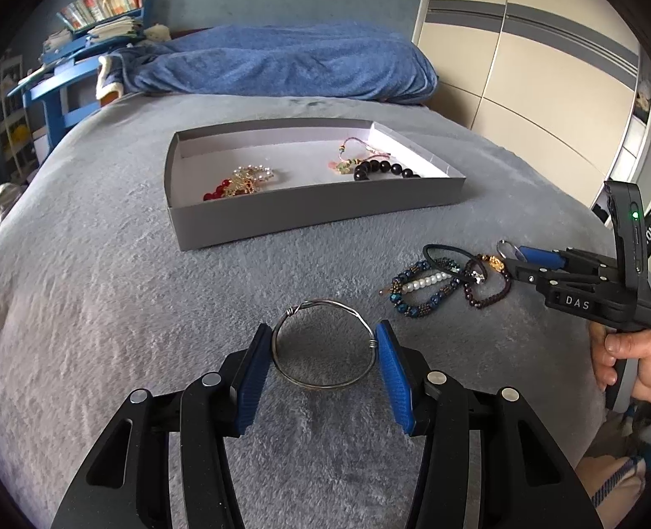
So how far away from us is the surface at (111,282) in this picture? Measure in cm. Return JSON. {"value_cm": 12.9}
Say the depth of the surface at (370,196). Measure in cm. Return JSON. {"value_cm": 20.0}
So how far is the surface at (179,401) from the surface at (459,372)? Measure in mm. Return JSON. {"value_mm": 136}
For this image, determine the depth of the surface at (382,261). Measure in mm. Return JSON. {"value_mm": 180}
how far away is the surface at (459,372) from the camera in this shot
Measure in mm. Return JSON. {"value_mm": 121}
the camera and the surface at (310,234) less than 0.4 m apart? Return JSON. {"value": true}
